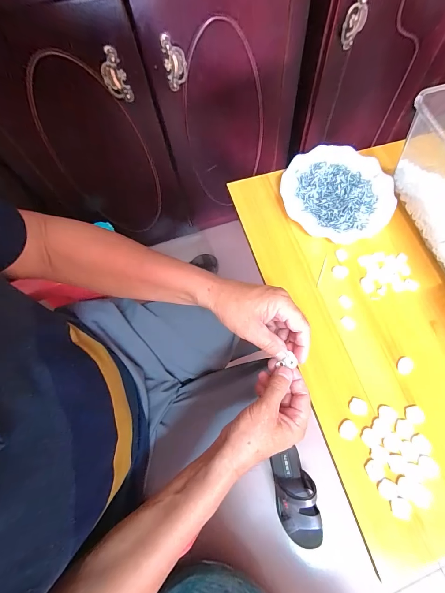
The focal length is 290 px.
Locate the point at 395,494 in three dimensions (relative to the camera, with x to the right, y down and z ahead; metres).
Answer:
(0.214, 0.244, 0.306)

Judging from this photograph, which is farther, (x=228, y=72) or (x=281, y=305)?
(x=228, y=72)

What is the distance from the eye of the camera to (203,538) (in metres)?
0.727

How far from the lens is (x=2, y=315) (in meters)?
0.300

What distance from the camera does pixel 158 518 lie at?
285 mm

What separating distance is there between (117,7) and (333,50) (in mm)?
424

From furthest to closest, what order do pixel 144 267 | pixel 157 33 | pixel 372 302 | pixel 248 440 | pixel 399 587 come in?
pixel 399 587
pixel 157 33
pixel 372 302
pixel 144 267
pixel 248 440

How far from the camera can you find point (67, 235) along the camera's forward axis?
35.9 centimetres

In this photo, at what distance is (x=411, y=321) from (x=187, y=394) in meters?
0.371

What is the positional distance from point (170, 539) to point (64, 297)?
0.391m

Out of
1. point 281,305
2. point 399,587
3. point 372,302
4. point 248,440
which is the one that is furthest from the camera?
point 399,587

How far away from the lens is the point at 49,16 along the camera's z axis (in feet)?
1.675

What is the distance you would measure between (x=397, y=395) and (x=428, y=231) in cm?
25.8

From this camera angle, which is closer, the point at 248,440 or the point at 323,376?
the point at 248,440

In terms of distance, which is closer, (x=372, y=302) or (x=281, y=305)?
(x=281, y=305)

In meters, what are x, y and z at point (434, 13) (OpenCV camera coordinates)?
(0.460, -0.595, 0.625)

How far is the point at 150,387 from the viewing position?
1.510 ft

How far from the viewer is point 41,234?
1.161 ft

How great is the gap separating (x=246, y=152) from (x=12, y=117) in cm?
49.6

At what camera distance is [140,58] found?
0.589 meters

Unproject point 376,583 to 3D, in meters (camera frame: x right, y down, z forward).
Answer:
(0.406, 0.757, 0.638)

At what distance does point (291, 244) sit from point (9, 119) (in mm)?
578

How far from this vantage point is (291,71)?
2.414 ft
